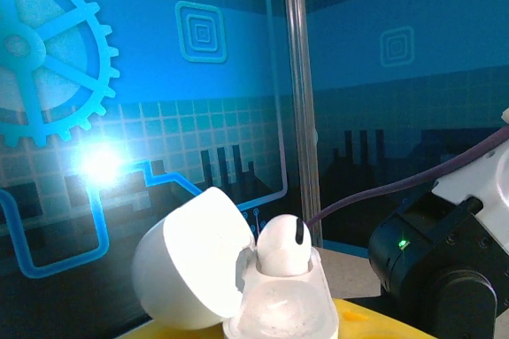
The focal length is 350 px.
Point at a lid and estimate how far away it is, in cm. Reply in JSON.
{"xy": [190, 260], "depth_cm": 5.8}
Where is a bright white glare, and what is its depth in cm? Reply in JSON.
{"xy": [102, 163], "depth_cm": 59.5}
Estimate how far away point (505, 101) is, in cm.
62.3
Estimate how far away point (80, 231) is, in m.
0.58
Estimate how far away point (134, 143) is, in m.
0.63
